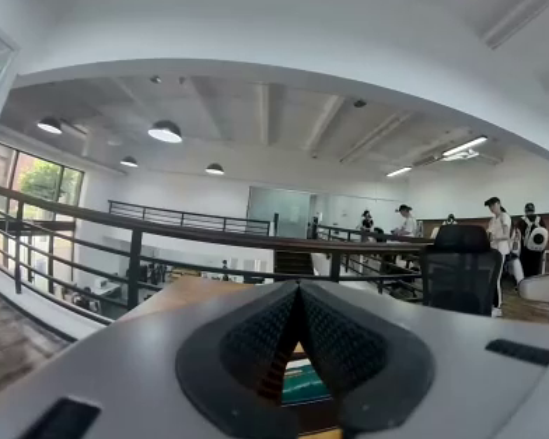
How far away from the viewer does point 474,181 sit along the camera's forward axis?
4020 millimetres

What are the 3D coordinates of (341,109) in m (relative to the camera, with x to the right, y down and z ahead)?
(1.434, -2.372, 4.024)

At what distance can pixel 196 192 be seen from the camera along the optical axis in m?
6.399

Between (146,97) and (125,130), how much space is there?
225.7 cm

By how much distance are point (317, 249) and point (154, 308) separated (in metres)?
0.928

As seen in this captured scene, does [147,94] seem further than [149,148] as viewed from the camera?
No

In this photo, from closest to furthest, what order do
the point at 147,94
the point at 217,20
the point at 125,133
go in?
the point at 217,20, the point at 147,94, the point at 125,133

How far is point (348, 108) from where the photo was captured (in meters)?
3.919

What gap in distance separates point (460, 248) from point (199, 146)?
6.913 metres

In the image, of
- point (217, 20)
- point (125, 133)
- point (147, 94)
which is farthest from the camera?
point (125, 133)

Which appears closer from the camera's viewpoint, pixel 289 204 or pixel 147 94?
pixel 147 94

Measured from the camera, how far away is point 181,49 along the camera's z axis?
1190 mm

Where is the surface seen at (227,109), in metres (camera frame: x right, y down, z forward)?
(-1.219, -2.687, 4.755)

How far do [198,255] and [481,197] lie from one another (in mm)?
7729

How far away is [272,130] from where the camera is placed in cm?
561.9

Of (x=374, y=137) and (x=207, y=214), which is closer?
(x=374, y=137)

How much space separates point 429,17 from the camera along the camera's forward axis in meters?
1.228

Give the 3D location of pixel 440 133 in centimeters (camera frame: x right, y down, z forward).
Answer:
(396.7, -193.6, 386.8)

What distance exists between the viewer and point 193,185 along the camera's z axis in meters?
6.378

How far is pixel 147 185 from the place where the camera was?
6312 millimetres

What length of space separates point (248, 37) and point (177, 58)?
554 mm

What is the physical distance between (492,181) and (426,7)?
4598 millimetres

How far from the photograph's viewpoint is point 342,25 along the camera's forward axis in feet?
4.069
